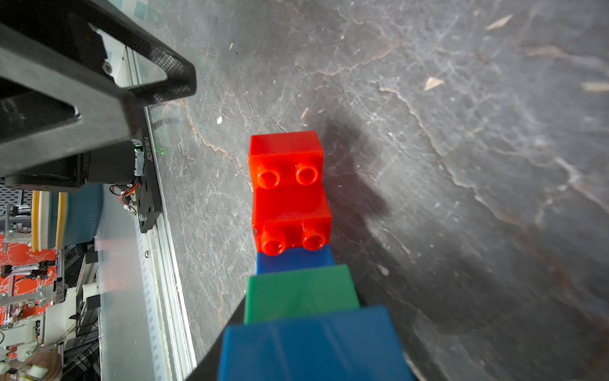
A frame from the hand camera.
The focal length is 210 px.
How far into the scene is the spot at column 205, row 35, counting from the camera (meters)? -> 0.213 m
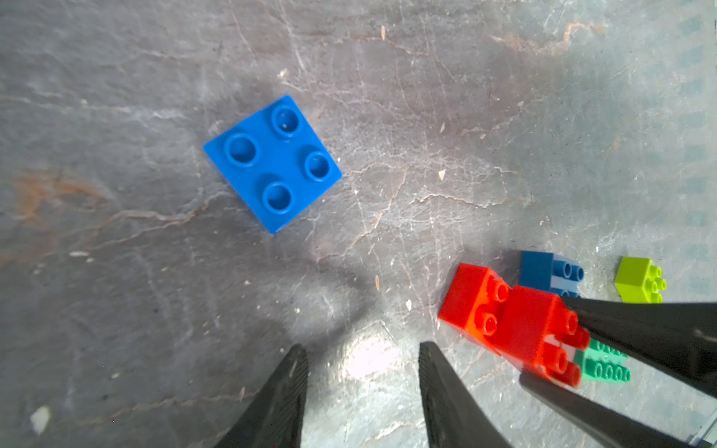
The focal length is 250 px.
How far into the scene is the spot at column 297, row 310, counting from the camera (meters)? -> 0.101 m
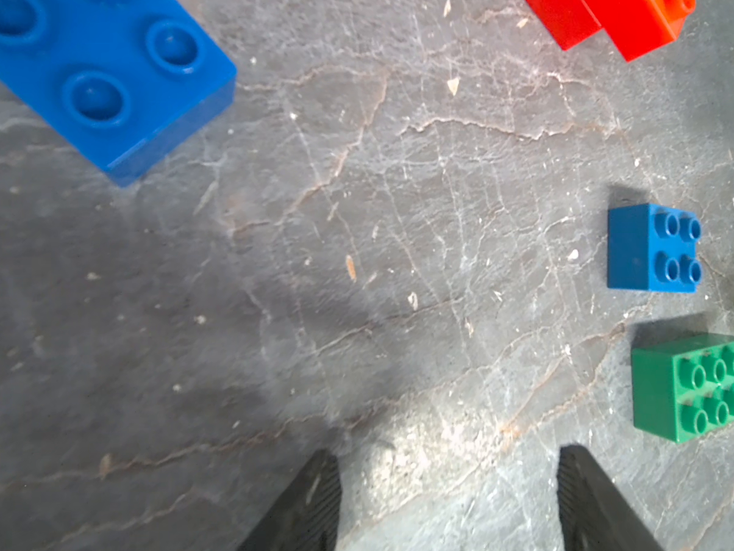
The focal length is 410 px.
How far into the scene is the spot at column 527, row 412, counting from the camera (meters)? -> 0.141 m
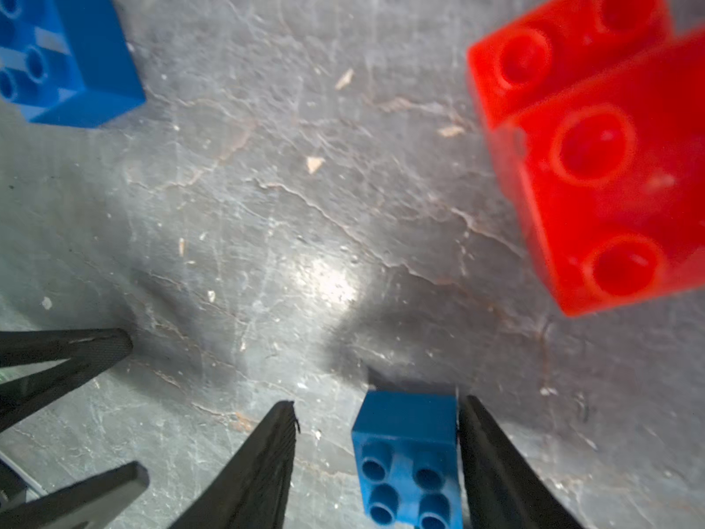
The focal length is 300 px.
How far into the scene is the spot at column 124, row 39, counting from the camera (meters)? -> 0.107 m
